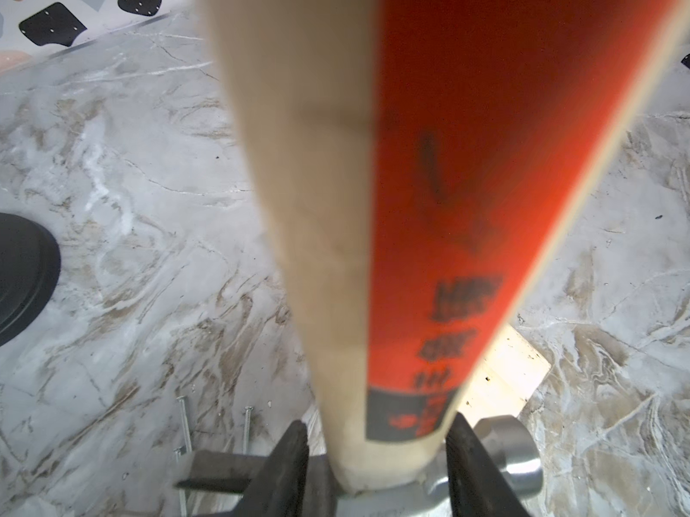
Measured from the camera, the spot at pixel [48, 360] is 23.6 cm away.
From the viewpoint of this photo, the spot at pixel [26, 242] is 25.9 cm away.
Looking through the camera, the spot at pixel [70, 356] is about 23.6 cm away.
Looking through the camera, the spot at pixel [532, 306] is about 23.3 cm away.
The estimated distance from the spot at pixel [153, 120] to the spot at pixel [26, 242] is 14.8 cm.
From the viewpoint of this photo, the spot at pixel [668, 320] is 22.5 cm away.
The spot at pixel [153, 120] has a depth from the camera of 31.9 cm.
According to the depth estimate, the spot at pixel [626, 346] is 21.9 cm from the camera.
